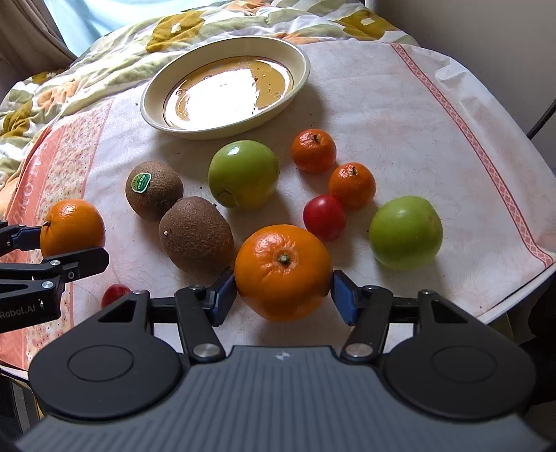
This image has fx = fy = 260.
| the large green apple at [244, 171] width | 5 centimetres |
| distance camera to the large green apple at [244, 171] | 18 centimetres |
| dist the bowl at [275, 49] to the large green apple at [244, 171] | 22 centimetres |
